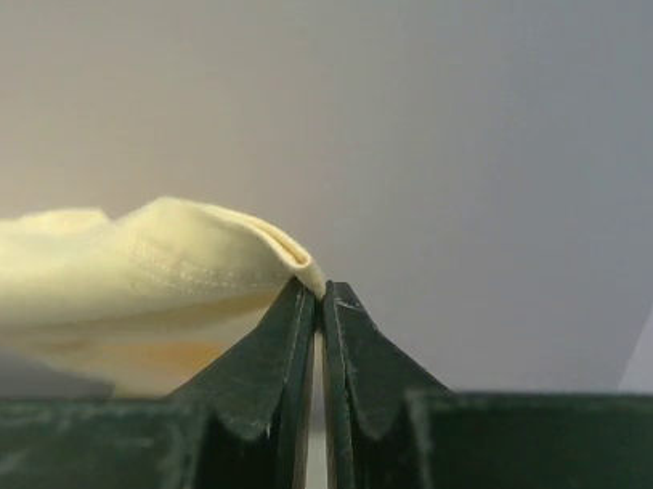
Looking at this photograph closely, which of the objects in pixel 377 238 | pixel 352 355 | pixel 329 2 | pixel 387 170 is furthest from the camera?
pixel 377 238

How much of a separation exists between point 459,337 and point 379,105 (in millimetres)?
300

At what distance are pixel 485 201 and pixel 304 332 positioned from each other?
18.54 inches

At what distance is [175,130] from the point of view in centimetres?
52.9

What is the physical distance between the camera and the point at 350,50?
1.533 feet

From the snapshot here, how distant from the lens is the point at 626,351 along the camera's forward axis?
675 mm

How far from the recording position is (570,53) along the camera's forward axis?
0.454 metres

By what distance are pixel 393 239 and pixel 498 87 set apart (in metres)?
0.178

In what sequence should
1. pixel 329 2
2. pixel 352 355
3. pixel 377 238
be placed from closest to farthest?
pixel 352 355 → pixel 329 2 → pixel 377 238

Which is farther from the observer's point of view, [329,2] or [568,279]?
[568,279]

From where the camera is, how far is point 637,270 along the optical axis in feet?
1.948

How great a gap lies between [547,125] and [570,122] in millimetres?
17

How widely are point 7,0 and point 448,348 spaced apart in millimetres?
532

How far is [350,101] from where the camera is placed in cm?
49.6

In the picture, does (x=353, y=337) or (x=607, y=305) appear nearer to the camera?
(x=353, y=337)

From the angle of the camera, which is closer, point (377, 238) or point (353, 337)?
point (353, 337)

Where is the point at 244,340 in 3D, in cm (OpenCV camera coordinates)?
(-1.3, 1.6, 10.5)

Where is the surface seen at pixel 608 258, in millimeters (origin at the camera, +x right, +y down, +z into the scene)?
(264, 13, 588)

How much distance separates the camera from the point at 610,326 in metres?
0.650

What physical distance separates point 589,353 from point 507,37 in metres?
0.386

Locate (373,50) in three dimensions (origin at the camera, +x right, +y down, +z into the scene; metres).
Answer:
(0.035, -0.145, 0.466)

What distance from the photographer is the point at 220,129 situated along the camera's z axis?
0.524 m

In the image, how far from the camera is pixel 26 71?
19.66 inches
